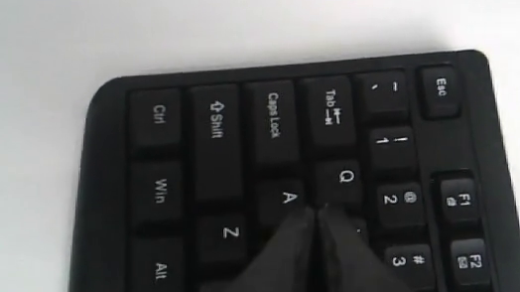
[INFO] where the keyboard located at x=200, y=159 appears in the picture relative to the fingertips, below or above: above
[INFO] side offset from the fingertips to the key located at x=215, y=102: left by 1.3 in
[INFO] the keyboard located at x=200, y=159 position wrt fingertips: left by 1.4 in; up by 0.4 in; forward by 1.7 in
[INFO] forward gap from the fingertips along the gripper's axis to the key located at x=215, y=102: 2.1 in
